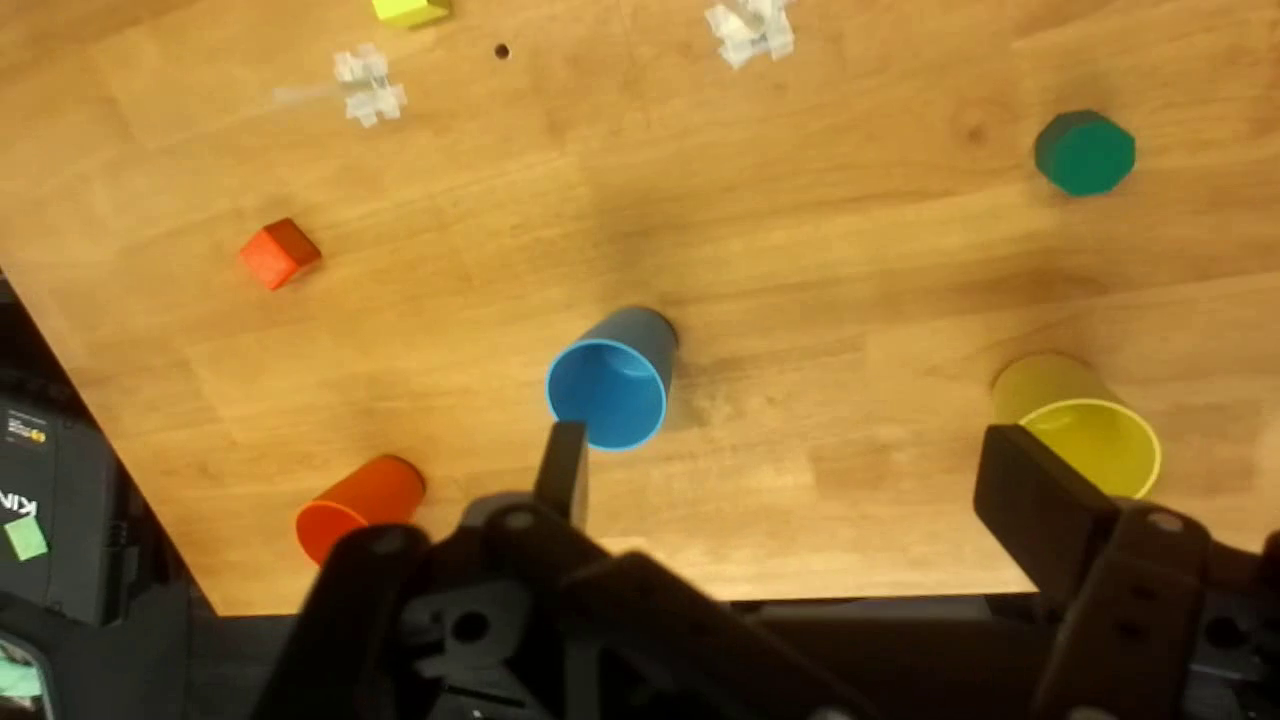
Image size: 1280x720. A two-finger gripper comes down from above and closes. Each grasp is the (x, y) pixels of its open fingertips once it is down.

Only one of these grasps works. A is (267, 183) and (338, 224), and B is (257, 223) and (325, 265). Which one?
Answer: B

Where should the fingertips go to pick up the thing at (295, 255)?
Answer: [[281, 297], [298, 204]]

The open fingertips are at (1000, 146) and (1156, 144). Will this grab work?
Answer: Yes

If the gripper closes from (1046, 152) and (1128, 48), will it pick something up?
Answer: No

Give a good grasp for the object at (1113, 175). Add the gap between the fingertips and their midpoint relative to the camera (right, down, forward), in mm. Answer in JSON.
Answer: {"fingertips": [[1034, 194], [1118, 99]], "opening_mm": 58, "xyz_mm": [231, -116, 393]}

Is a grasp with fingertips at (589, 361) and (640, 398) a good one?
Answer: No

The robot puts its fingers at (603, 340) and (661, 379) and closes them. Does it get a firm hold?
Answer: No

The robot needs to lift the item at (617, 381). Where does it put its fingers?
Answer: [[558, 336], [680, 409]]

